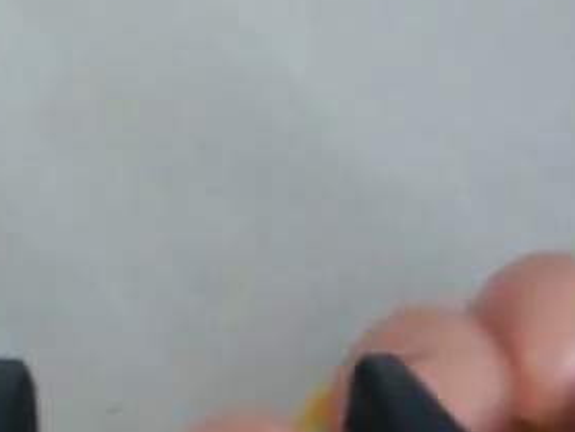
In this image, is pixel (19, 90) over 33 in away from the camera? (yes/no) No.
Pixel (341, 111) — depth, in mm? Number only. 409
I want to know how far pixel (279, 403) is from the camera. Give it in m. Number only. 0.315
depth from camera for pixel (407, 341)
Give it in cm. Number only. 24.7
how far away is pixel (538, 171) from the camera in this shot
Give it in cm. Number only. 40.2
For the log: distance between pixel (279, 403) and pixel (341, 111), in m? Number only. 0.138
